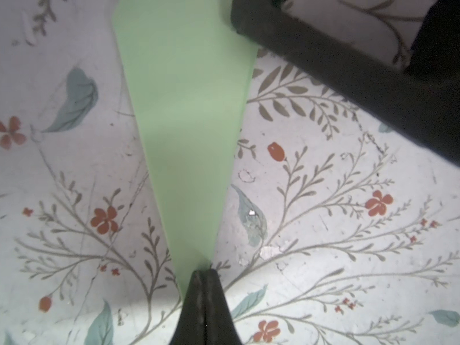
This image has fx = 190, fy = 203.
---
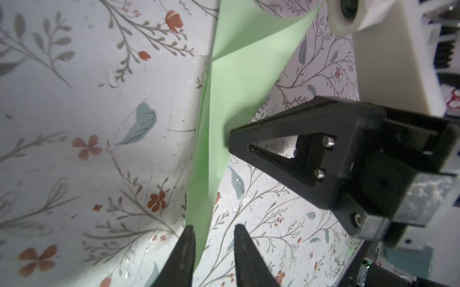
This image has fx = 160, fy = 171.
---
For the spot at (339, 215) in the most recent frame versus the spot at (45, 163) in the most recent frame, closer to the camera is the spot at (45, 163) in the most recent frame.
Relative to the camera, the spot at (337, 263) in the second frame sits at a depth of 277mm.
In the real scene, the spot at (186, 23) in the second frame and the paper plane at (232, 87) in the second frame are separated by 52mm, point to point.
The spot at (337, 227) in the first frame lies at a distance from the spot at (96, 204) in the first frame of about 118mm.
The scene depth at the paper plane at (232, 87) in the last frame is 131mm.
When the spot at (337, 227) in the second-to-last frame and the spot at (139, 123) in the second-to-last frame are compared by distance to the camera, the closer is the spot at (139, 123) in the second-to-last frame.
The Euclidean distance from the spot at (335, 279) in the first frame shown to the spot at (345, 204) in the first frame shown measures 41mm.
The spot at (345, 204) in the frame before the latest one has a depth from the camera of 106mm.
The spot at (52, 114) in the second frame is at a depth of 77mm.
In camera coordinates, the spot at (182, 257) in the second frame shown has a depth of 69mm.
